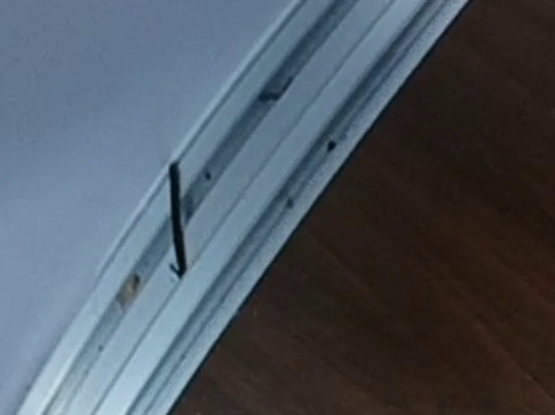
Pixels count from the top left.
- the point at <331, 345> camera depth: 8 inches
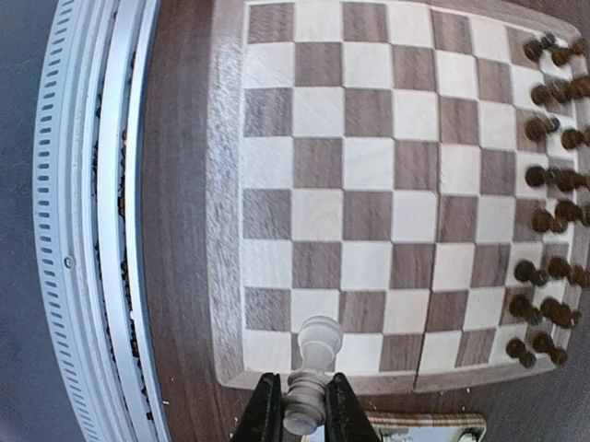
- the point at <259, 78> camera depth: 7 inches
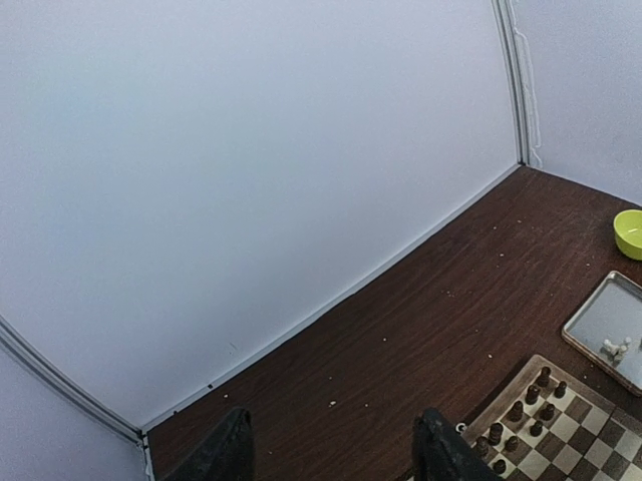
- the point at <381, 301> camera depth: 25 inches
